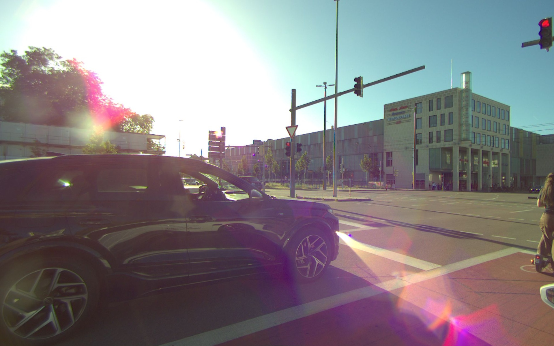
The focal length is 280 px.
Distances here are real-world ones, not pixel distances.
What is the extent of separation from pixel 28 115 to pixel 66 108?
513 cm

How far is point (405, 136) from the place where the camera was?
2715 inches

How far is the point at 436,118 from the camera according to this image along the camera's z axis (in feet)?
207

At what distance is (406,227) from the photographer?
26.4 ft

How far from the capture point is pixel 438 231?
7618mm

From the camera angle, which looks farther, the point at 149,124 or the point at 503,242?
the point at 149,124

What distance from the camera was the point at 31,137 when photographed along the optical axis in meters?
38.3

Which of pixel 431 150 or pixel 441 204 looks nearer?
pixel 441 204

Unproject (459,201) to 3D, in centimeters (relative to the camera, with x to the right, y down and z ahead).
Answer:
(1107, 158, 1746)

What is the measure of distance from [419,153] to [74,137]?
67.0 meters

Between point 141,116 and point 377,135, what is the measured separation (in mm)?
58946

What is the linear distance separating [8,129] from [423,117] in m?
74.5

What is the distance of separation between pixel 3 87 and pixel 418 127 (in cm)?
8117

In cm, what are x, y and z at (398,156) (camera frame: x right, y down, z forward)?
(2960, -428, 7028)

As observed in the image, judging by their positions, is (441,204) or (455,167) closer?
(441,204)

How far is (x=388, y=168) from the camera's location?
238 ft

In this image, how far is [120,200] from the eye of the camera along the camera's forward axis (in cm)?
282

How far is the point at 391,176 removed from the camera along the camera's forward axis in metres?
67.6

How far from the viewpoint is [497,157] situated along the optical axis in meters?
71.0

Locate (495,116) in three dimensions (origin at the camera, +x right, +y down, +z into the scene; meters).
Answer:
(53.89, -13.94, 70.69)

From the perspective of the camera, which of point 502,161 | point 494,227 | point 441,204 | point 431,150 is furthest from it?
point 502,161

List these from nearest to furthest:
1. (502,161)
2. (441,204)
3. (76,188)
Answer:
(76,188)
(441,204)
(502,161)

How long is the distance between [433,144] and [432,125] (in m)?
3.98
